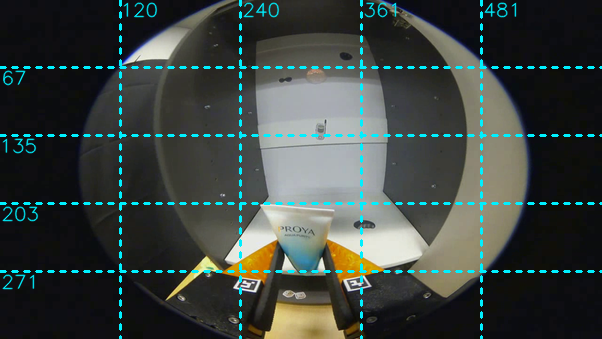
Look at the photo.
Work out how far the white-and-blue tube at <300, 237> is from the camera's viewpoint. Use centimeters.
About 11 cm
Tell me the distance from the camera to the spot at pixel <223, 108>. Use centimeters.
About 23 cm
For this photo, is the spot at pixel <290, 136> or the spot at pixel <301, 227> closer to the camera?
The spot at pixel <301, 227>
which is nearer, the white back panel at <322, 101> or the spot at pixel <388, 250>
The spot at pixel <388, 250>
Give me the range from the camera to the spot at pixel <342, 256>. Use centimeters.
About 10 cm
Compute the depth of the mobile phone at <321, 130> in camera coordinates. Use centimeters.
About 39 cm
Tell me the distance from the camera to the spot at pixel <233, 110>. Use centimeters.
About 26 cm
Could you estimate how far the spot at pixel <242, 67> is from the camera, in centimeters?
About 27 cm
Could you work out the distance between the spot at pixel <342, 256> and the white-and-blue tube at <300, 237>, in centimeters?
About 4 cm
